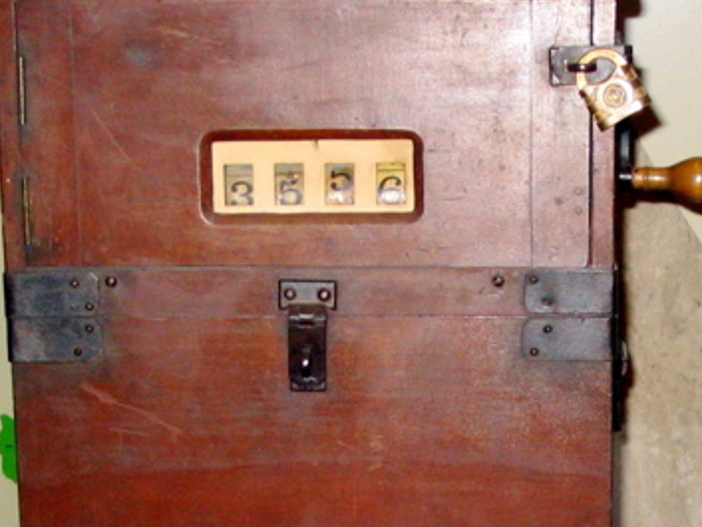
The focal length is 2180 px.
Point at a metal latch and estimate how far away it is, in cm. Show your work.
Location: (307, 329)
Edge pixels: (307, 279), (307, 388)
Size in the image = 388 - 279 = 109 px
Actual size: about 5.7 cm
Distance = focal length * actual size / size in the image = 2180 * 5.7 / 109 = 114.0 cm
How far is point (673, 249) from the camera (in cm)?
165.7
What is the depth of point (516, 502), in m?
1.16
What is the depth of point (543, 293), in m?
1.13
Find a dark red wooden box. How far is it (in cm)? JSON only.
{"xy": [315, 504], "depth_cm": 115.5}
